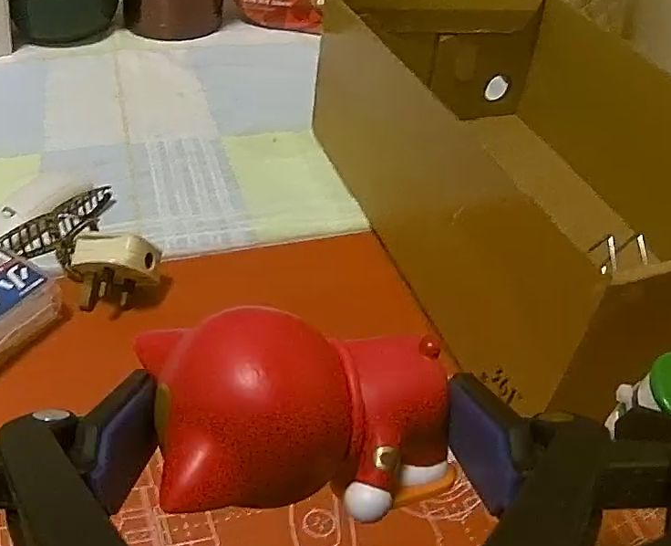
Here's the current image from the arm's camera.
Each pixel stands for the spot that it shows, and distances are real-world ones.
Say how far point x=483, y=410 is from point x=586, y=0. ~95.4 centimeters.
Distance from camera to point x=483, y=410: does it exceed 5.1 centimeters? Yes.
Does the camera see point x=569, y=66 from a shorter distance than point x=586, y=0? Yes.
Which is at less depth: point x=334, y=440 or point x=642, y=112? Point x=334, y=440.
How far does the camera sit from point x=237, y=472? ~12.6 centimeters.
Estimate, in the real 3D scene, the distance from point x=642, y=112 to point x=569, y=66. ~9.4 centimeters.
Need depth of point x=188, y=428 from the camera. ~12.8 centimeters.
